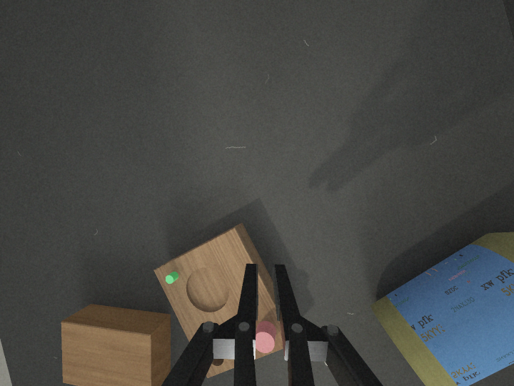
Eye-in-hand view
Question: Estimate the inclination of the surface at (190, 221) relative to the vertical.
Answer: 90°

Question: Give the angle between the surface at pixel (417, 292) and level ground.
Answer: 80°

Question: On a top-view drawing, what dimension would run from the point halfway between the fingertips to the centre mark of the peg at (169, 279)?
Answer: 0.09 m

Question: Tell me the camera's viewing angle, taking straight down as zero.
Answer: 11°

